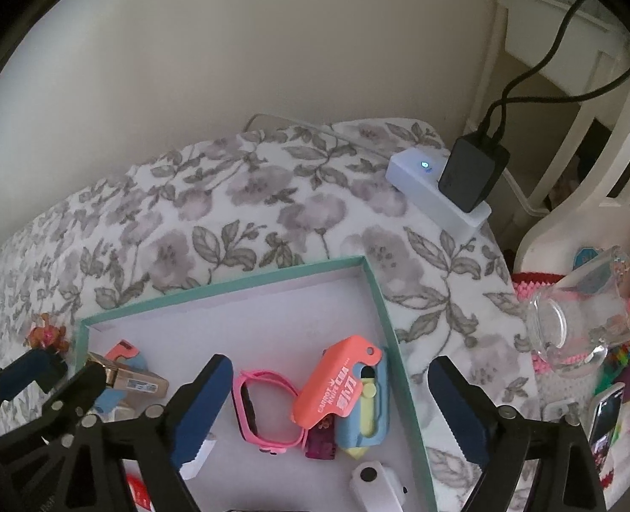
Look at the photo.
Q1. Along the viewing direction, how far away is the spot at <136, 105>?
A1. 29.6 centimeters.

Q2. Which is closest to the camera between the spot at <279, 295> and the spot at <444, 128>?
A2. The spot at <279, 295>.

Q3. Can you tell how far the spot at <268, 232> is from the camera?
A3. 24.5 centimeters.

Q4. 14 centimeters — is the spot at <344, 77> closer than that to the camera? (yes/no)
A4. No.

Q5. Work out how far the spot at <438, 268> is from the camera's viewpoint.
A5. 21.5 centimeters.

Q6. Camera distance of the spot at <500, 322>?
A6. 18.3 centimeters.

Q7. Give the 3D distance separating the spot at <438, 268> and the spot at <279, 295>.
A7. 14.1 centimeters.

